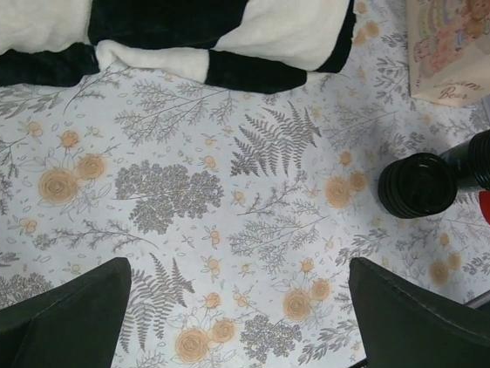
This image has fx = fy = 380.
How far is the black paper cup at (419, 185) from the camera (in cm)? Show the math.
Actual size ~ 10.5 cm
Endpoints: (378, 196), (453, 177)
Apparent size = sqrt((453 - 378)**2 + (196 - 177)**2) = 77 px
Distance from the camera = focal length * actual size / apparent size = 380 * 10.5 / 77 = 51.8 cm
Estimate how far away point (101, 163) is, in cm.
43.6
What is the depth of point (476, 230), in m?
0.641
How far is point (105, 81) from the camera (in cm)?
44.9
